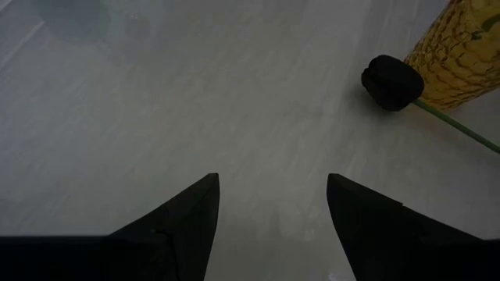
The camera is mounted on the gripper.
Question: Are the gripper and the yellow vase aligned to within 5 centimetres? Reply YES or NO.
Answer: NO

Question: 10 centimetres forward along the gripper axis — would that still leave it short of the yellow vase? Reply YES or NO.
Answer: NO

